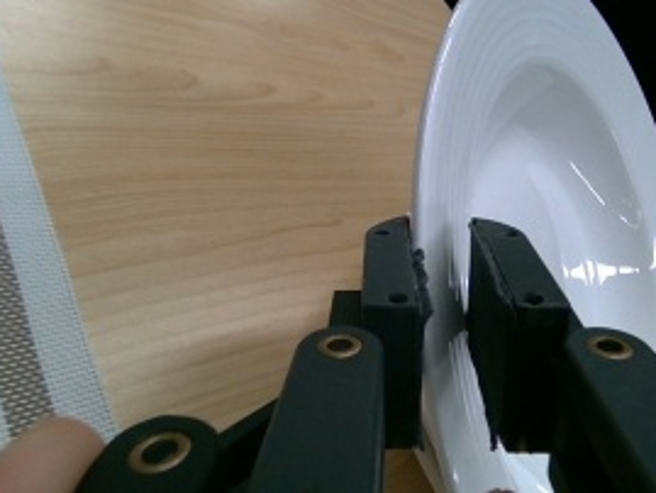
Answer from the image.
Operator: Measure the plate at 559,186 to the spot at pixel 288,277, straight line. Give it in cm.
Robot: about 12.4 centimeters
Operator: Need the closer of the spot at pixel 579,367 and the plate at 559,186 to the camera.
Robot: the spot at pixel 579,367
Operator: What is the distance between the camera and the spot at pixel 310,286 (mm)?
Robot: about 246 millimeters
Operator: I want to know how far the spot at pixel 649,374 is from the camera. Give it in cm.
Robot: about 6.0 centimeters
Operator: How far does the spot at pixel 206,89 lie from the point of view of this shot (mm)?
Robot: about 281 millimeters
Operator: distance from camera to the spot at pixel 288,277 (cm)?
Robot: about 24.2 centimeters
